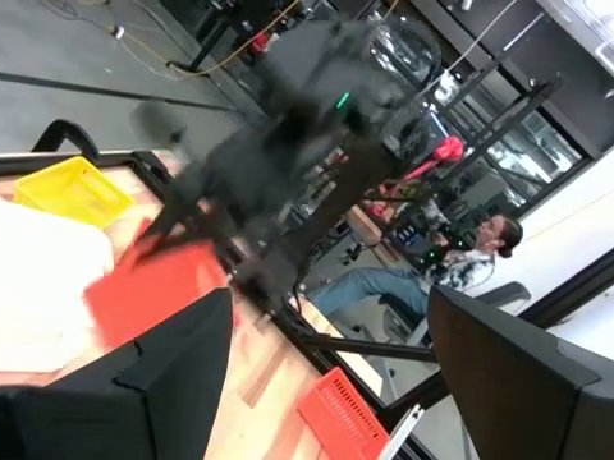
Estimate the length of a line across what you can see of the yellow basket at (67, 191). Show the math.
Actual size ~ 15.6 cm
Edges: (31, 174), (132, 204)
Apparent size = sqrt((132 - 31)**2 + (204 - 174)**2) = 105 px
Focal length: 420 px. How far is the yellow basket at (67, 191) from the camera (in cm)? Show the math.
Distance from the camera = focal length * actual size / apparent size = 420 * 15.6 / 105 = 62.4 cm
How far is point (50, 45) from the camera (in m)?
2.725
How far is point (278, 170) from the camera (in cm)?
32.3
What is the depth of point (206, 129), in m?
3.693
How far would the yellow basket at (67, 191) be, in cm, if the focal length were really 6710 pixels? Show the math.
Distance from the camera = focal length * actual size / apparent size = 6710 * 15.6 / 105 = 996.9 cm
